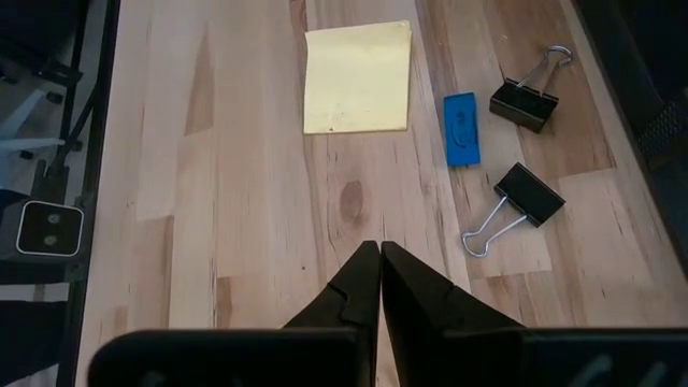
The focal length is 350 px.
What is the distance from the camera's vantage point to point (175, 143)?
305 millimetres

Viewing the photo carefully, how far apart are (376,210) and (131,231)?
218 mm

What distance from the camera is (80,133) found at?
34.9 cm

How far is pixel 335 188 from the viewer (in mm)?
241

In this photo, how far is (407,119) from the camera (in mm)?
235

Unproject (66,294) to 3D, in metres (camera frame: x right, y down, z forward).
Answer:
(-0.248, 0.087, 0.302)

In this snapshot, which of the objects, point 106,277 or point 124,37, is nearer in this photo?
point 106,277

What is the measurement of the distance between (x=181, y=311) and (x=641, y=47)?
0.34 m

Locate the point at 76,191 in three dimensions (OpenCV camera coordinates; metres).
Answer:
(-0.253, -0.003, 0.320)

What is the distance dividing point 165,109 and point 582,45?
1.084ft

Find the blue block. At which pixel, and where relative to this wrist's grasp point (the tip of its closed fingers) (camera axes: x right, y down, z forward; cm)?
(462, 128), offset (5.9, -5.9, 10.5)

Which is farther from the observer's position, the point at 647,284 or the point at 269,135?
the point at 269,135

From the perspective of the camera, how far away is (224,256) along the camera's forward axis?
0.850ft

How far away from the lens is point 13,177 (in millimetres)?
1792

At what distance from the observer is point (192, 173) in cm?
29.0

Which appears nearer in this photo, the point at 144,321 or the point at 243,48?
the point at 144,321

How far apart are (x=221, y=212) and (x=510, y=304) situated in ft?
0.68

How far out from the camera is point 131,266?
28.8 centimetres
